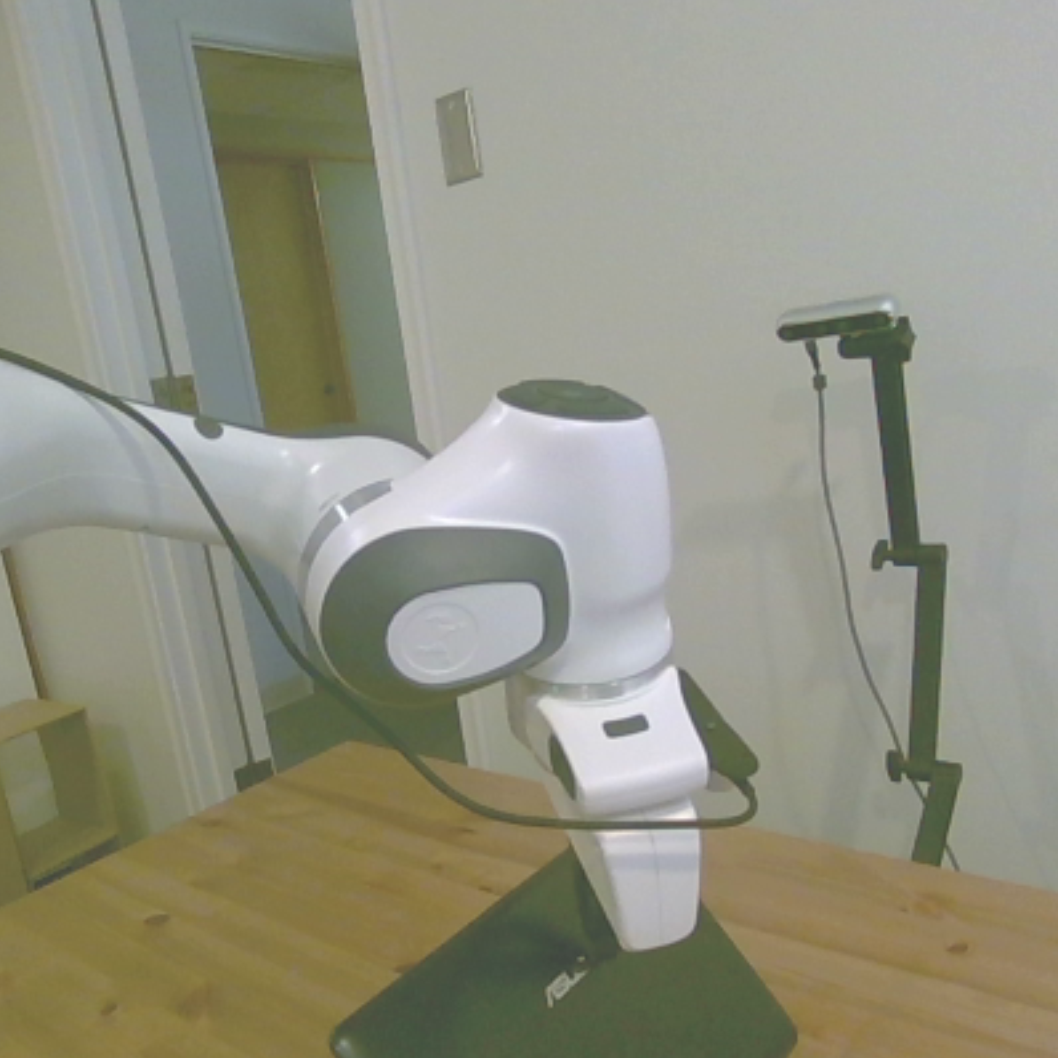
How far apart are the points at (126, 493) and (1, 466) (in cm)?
9.6
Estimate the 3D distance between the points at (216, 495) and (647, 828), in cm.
26.0
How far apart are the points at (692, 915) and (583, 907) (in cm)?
12.9
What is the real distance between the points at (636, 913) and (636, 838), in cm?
3.8
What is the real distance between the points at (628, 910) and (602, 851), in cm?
3.2
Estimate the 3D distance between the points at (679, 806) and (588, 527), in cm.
13.8
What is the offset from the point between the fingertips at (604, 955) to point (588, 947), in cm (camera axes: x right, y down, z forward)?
-1.1, -0.9, -1.3
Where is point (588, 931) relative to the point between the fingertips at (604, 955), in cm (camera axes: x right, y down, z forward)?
-1.1, -2.1, -2.2
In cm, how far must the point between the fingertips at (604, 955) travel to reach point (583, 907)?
4.3
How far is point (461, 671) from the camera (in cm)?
45.1
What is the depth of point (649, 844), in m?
0.481
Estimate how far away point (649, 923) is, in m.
0.493
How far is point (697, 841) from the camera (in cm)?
48.6
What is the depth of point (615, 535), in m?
0.462
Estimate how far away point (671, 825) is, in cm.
48.4
